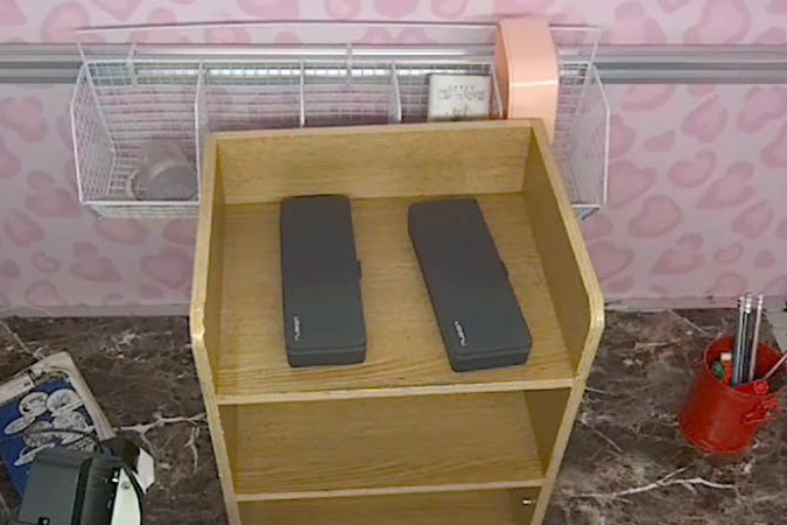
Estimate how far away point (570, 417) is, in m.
0.774
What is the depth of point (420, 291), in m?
0.804
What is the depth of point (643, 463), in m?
1.071
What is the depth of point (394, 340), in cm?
76.4
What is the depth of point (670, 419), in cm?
111.3
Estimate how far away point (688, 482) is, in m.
1.053
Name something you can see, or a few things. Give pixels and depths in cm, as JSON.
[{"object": "red pen holder cup", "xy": [735, 390], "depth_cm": 102.3}]
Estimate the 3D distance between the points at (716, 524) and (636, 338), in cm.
29.7
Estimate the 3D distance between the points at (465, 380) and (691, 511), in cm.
45.2
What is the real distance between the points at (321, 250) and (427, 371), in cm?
16.7
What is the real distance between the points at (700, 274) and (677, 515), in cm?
39.2
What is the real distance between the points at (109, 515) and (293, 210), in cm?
36.4
